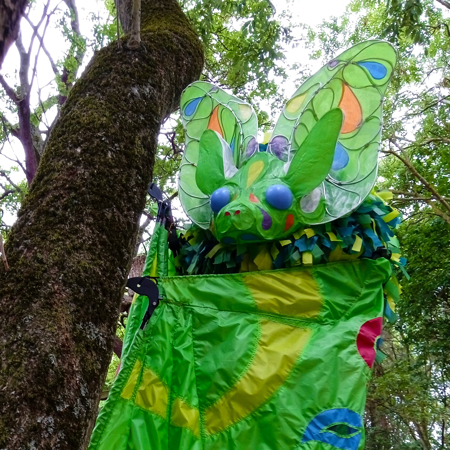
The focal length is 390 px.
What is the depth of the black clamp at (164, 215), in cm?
165.1
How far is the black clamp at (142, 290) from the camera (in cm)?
135.3
